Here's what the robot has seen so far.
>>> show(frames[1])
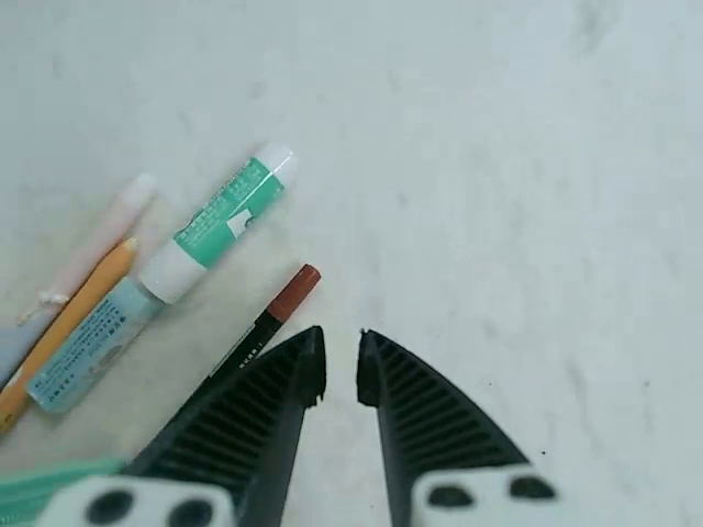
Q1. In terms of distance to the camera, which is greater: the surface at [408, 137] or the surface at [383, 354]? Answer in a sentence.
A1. Between the surface at [408, 137] and the surface at [383, 354], the one lying at greater depth is the surface at [408, 137].

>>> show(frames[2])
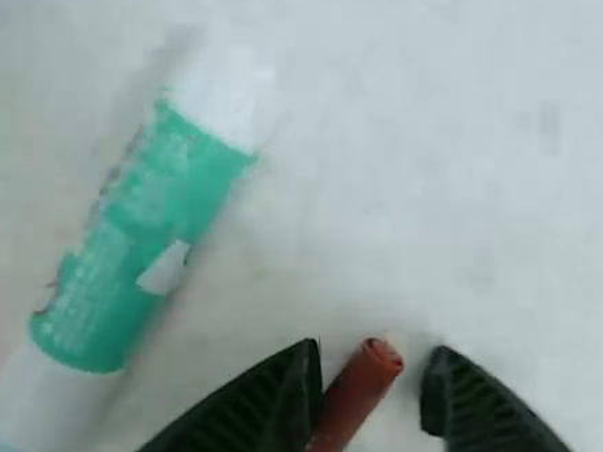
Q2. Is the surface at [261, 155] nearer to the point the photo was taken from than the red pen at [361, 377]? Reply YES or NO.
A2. NO

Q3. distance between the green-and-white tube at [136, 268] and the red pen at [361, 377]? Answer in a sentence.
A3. The 3D distance between the green-and-white tube at [136, 268] and the red pen at [361, 377] comes to 5.4 cm.

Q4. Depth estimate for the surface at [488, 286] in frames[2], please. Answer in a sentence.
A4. The camera depth at the surface at [488, 286] in frames[2] is 14.3 cm.

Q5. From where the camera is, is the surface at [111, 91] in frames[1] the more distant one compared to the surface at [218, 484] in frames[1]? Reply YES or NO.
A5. YES

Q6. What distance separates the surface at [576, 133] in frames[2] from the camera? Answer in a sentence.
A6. The camera sees the surface at [576, 133] in frames[2] at a depth of 13.4 cm.

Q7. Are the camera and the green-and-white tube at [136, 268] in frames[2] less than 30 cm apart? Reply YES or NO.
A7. YES

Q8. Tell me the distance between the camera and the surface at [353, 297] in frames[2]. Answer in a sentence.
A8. Measured from the camera, the surface at [353, 297] in frames[2] is 14.9 cm away.

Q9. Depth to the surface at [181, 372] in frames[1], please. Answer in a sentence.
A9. The z-distance from the camera to the surface at [181, 372] in frames[1] is 22.2 cm.

